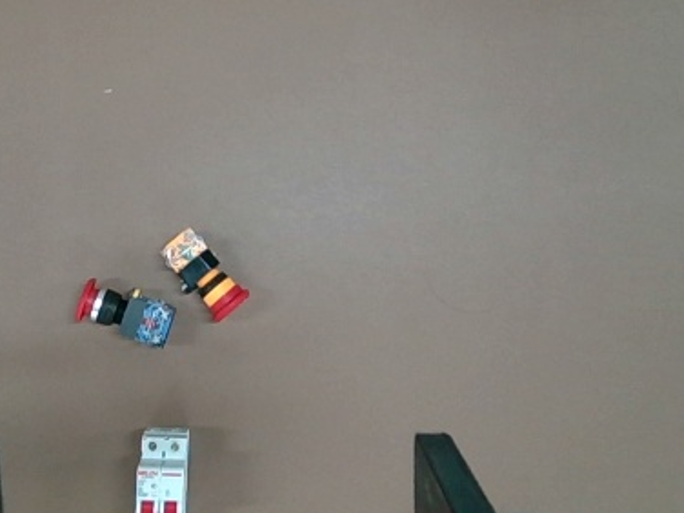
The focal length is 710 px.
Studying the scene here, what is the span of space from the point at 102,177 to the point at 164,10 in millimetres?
158

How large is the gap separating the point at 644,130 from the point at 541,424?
0.278m

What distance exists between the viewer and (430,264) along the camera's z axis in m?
0.630

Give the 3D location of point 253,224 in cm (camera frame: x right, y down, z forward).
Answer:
(-7.7, -2.8, 60.5)

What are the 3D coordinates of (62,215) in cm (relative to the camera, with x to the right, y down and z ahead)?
(-23.9, -3.5, 58.0)

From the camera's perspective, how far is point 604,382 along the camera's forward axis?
65.4 cm

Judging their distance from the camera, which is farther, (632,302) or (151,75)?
(632,302)

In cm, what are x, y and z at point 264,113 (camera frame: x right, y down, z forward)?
(-6.8, -12.5, 60.7)

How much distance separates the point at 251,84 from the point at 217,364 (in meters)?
0.244

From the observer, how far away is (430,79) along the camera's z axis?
0.630m

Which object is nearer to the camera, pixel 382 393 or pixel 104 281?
pixel 104 281

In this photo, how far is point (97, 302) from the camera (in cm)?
55.7

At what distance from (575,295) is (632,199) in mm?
101

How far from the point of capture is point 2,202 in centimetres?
57.2

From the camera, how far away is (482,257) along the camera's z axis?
2.090 ft

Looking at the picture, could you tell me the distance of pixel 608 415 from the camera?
654 millimetres

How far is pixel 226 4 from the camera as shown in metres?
0.601

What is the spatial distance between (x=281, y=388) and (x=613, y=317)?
298mm

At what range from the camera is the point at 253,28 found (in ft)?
1.985

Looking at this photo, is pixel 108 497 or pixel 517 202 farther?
pixel 517 202

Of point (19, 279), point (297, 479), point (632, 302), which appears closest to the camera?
point (19, 279)

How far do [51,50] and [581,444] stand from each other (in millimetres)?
574

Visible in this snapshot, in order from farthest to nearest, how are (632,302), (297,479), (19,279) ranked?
1. (632,302)
2. (297,479)
3. (19,279)
